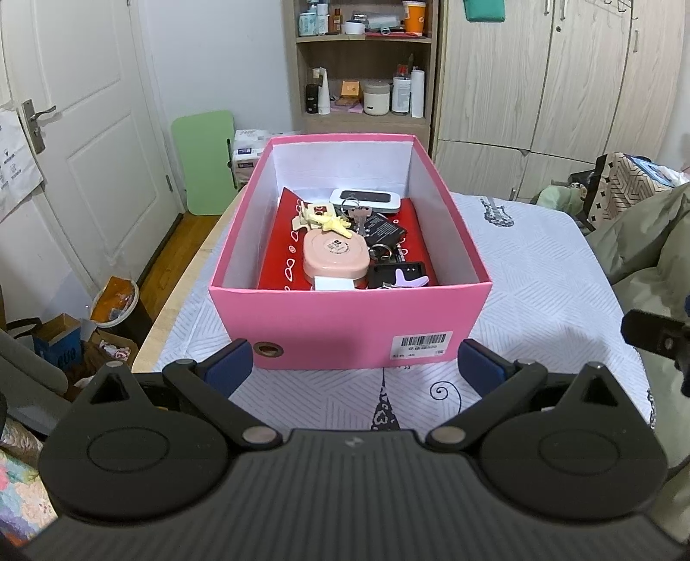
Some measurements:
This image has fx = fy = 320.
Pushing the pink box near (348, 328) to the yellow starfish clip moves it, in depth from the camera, farther
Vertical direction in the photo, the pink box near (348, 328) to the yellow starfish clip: up.
